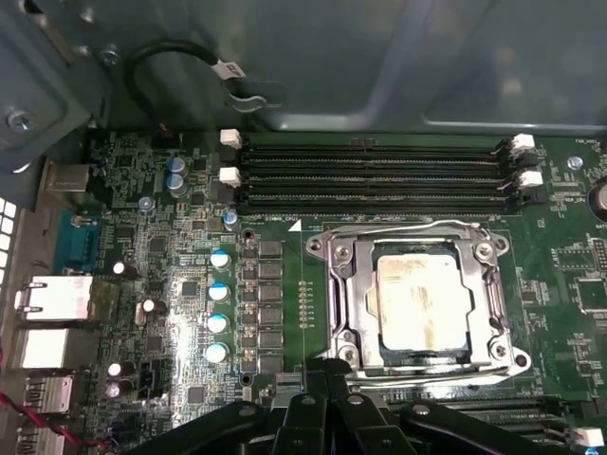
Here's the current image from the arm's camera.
the green motherboard @ (172, 314) observed depth - 17.0 centimetres
less depth (the surface at (117, 345) vs the surface at (486, 162)) - the surface at (117, 345)
the cpu cover @ (346, 285) depth value - 17.4 centimetres
farthest of the surface at (405, 176) and the surface at (340, 55) - the surface at (405, 176)
the surface at (424, 204) distance from viewpoint - 19.1 centimetres
the surface at (127, 397) camera depth - 15.8 centimetres
